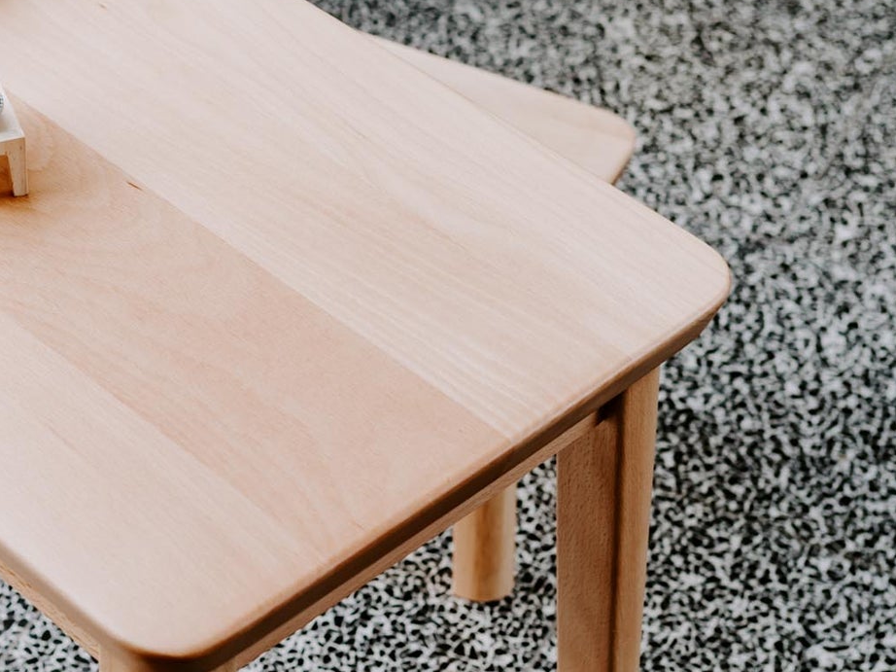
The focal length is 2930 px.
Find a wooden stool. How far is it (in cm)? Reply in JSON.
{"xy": [592, 156], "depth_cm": 201.1}
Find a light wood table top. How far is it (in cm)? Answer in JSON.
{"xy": [146, 259], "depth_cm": 163.8}
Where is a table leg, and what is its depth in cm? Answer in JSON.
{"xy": [601, 664], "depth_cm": 186.3}
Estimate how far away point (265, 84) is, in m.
1.747
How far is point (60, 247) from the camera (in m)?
1.645
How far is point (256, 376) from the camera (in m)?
1.580
